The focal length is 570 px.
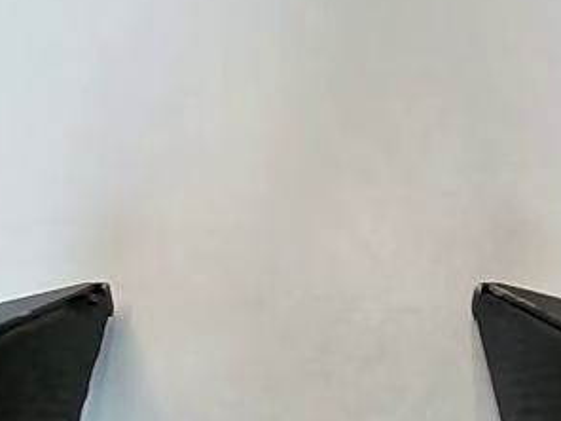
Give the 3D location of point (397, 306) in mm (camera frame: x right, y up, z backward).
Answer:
(21, -17, -100)

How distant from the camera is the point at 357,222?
0.11 m

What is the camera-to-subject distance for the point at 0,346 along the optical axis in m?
0.07

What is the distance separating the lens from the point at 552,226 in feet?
0.35

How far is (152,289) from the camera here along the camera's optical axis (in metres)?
0.10

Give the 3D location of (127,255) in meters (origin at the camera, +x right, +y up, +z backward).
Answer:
(-0.028, -0.009, -0.108)

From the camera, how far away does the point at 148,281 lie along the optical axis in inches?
4.15

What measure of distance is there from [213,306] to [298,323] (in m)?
0.02

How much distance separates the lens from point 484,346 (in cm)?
8.9

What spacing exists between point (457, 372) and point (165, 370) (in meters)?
0.05

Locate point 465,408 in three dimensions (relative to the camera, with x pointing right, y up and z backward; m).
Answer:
(0.031, -0.033, -0.091)

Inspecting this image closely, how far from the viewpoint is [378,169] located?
113 mm

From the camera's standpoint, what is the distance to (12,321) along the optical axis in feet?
0.23

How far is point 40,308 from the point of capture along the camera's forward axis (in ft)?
0.26

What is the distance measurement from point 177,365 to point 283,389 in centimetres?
1.9
